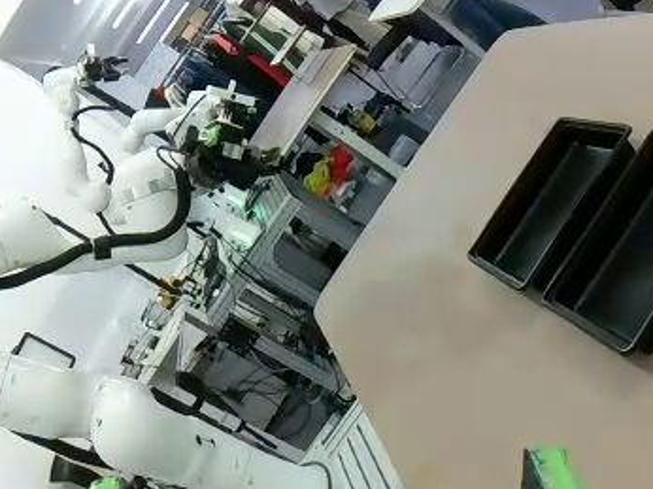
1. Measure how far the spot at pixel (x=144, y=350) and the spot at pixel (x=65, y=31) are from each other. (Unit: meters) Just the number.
3.330
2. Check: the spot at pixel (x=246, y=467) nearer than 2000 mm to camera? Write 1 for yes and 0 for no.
1
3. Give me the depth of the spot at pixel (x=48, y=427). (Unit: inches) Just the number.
37.0
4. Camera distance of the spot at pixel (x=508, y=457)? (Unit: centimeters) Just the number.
53.8
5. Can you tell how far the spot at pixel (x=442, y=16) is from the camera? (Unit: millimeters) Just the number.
2070
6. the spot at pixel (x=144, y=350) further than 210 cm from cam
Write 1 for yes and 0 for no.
1
